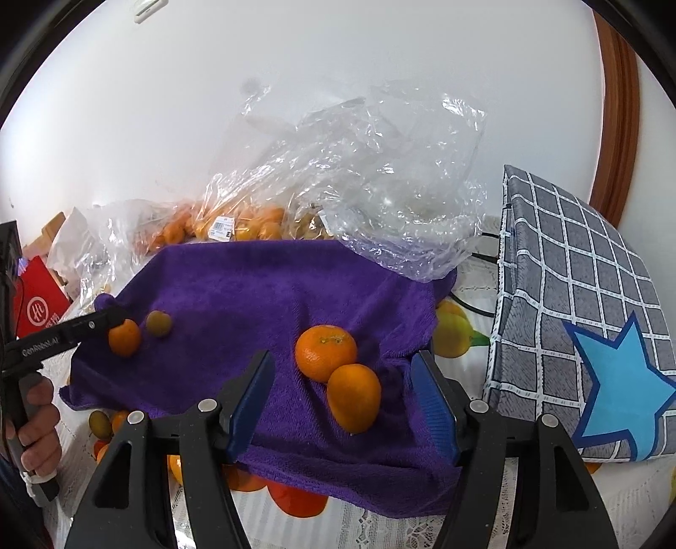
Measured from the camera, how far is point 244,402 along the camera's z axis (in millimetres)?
73

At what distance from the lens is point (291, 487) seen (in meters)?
0.119

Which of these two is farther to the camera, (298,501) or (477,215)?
(477,215)

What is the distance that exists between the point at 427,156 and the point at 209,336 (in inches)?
10.09

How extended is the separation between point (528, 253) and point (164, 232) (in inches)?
19.99

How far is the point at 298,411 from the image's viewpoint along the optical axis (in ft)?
0.513

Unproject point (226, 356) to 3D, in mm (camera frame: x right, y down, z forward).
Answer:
(-97, 58, 196)

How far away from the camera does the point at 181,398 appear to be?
16.3 cm

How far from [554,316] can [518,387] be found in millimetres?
87

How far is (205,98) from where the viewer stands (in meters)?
0.304

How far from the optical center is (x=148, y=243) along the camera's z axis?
1.114ft

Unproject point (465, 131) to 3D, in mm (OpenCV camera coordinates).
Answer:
(98, -125, 166)

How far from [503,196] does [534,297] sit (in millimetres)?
153

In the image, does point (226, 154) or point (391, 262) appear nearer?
point (391, 262)

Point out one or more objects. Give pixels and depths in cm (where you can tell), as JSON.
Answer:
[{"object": "blue star", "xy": [622, 389]}, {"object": "towel", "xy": [253, 292], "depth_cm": 25.9}]

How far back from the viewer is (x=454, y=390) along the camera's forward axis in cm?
7.8

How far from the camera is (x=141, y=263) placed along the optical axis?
0.332 m

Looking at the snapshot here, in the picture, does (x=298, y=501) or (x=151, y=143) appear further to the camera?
(x=151, y=143)
